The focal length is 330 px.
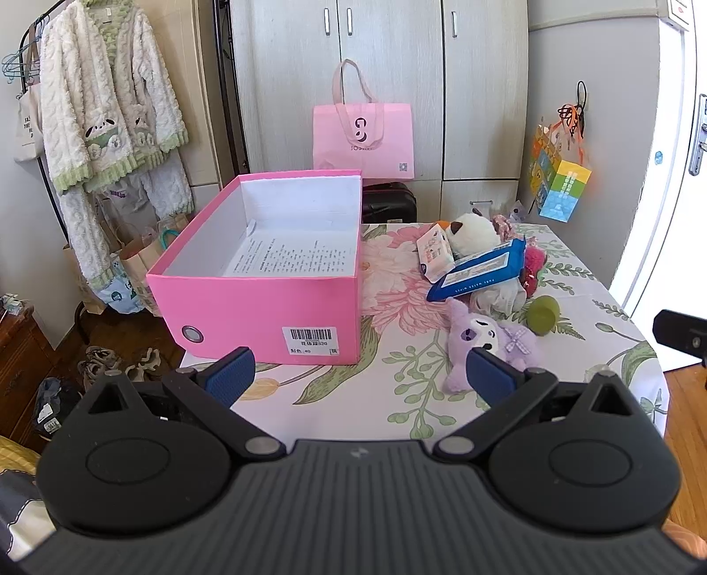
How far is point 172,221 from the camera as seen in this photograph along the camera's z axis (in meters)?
1.089

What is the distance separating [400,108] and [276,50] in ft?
1.481

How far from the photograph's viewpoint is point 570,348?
1.030 ft

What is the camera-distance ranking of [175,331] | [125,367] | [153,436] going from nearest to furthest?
[153,436] < [175,331] < [125,367]

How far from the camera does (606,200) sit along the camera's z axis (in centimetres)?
67.6

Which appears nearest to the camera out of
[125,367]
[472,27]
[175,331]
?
[175,331]

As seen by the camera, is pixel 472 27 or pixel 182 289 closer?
pixel 182 289

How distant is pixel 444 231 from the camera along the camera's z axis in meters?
0.465

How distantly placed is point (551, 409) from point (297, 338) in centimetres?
24.8

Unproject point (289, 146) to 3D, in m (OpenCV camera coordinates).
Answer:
(-0.230, -0.436, 1.063)

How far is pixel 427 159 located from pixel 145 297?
116.3cm

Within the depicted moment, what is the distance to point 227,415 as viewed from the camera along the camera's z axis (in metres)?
0.070

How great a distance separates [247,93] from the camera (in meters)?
0.944

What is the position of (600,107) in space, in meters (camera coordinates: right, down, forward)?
(0.665, -0.453, 0.631)

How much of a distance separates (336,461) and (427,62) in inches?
46.03

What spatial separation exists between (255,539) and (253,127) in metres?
1.165

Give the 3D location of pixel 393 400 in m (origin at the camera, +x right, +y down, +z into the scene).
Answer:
(0.033, 0.116, 0.285)

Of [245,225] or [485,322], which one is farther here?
[245,225]

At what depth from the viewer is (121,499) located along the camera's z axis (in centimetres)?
3.6

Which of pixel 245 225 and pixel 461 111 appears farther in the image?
pixel 461 111

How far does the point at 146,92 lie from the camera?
2.725 feet

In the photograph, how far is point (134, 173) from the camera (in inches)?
33.46

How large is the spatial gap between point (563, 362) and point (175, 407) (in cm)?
35.9
